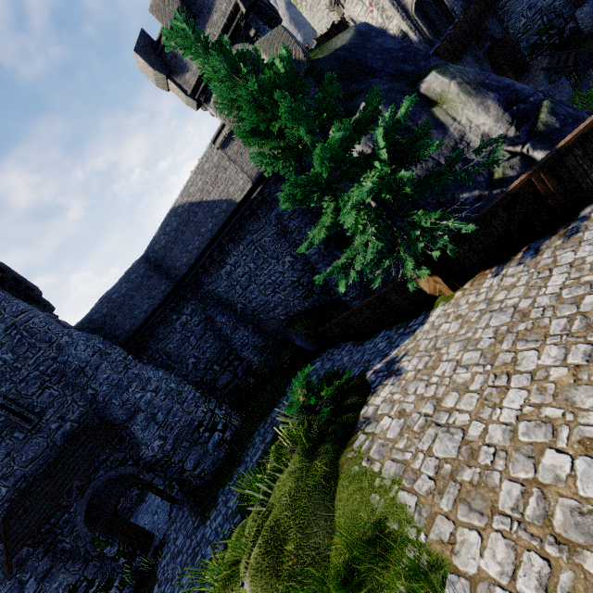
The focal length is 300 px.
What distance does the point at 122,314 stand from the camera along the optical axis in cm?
1745

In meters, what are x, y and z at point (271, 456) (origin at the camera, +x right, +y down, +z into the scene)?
(-0.60, 3.91, 7.25)

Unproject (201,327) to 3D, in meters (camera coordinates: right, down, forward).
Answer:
(-6.17, 2.02, 19.25)

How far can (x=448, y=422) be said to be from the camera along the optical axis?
4734 mm

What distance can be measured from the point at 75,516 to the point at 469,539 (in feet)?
57.9

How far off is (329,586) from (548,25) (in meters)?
30.0

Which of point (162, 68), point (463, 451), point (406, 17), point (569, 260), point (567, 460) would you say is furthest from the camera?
point (406, 17)

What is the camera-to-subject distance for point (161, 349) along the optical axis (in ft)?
60.9

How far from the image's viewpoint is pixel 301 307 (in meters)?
18.0

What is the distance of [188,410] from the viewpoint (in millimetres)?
15844

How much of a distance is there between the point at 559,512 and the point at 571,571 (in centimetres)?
48

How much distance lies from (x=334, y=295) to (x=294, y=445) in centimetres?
1037

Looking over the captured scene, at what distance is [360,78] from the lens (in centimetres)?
1287

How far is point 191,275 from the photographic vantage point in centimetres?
1794

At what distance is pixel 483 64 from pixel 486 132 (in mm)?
9650

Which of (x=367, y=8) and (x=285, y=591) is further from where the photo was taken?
(x=367, y=8)

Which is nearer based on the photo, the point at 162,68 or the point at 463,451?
the point at 463,451

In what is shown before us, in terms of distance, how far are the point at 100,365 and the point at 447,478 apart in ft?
53.2

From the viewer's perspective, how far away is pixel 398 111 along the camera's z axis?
692cm

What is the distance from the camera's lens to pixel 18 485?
13.1 m

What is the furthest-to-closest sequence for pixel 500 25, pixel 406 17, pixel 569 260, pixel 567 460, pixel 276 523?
pixel 406 17 > pixel 500 25 > pixel 569 260 > pixel 276 523 > pixel 567 460

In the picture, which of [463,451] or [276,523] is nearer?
[463,451]

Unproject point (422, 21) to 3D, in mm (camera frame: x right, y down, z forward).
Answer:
(9038, -19776, 21344)
